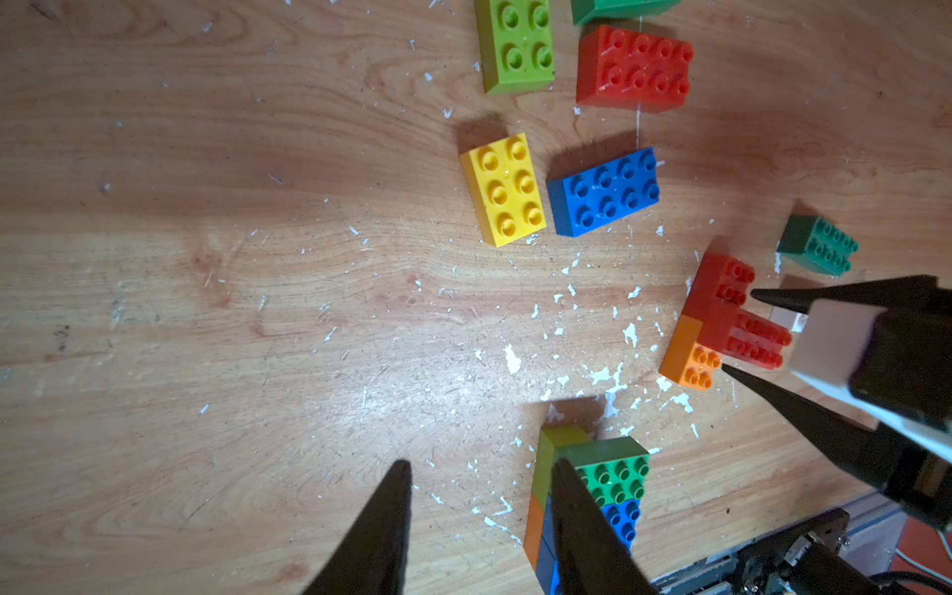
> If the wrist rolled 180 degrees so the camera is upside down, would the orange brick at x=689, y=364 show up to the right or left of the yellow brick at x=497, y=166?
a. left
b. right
a
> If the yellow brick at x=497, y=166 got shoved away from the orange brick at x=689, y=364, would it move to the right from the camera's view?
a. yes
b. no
b
